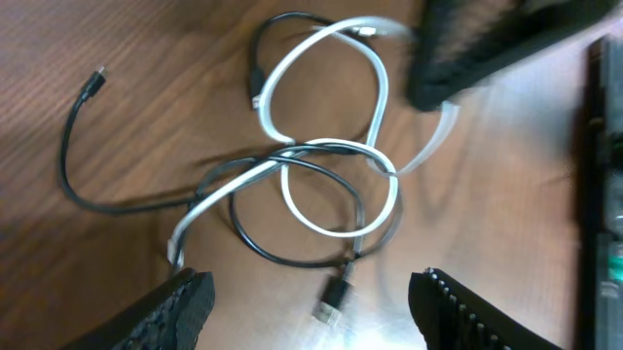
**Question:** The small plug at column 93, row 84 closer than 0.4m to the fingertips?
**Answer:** yep

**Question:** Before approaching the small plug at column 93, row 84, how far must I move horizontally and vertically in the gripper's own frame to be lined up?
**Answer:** 0.180m left, 0.027m up

